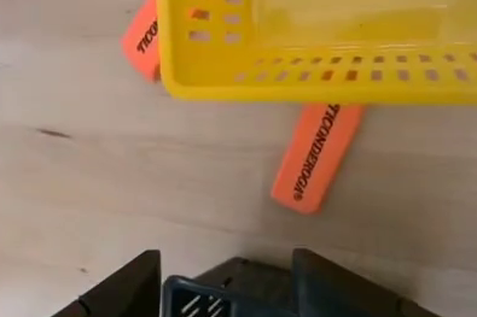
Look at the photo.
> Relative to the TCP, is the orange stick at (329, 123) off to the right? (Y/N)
Y
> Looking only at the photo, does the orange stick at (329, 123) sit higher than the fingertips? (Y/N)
Y.
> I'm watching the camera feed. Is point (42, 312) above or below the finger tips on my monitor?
Point (42, 312) appears below the finger tips in the 2D image.
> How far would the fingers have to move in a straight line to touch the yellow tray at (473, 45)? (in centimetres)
Measured at the fingertips, my distance to the yellow tray at (473, 45) is 11.4cm.
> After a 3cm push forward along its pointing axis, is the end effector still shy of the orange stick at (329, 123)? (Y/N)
Y
